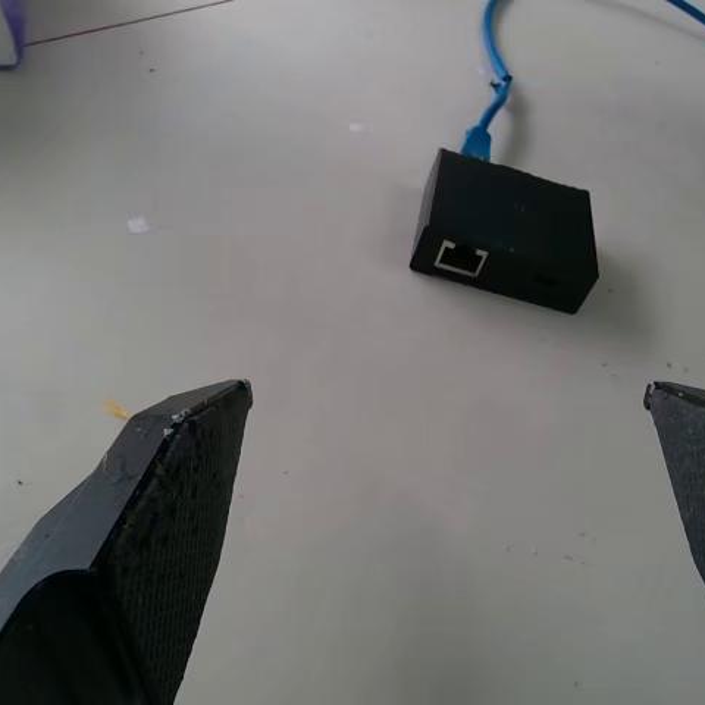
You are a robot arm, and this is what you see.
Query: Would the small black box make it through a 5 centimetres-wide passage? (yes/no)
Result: no
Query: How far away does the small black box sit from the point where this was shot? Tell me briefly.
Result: It's about 19.9 centimetres away.
